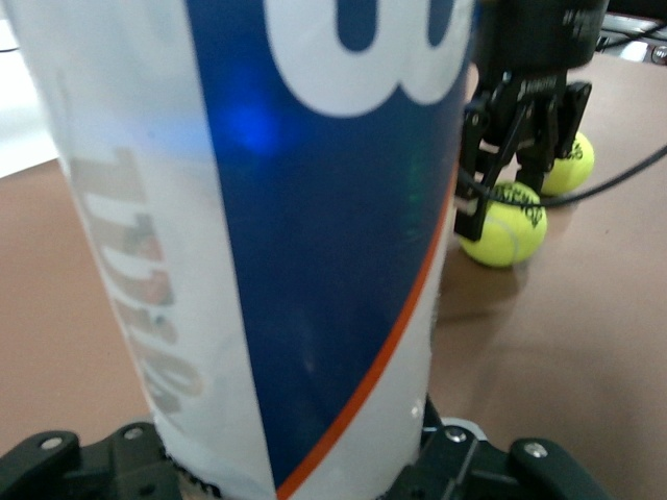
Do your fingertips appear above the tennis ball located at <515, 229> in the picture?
no
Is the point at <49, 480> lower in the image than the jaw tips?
yes
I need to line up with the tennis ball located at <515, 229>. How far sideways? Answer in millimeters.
right 144 millimeters
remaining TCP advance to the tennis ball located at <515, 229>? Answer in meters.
0.144 meters
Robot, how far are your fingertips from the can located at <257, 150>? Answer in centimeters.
13.3 centimeters
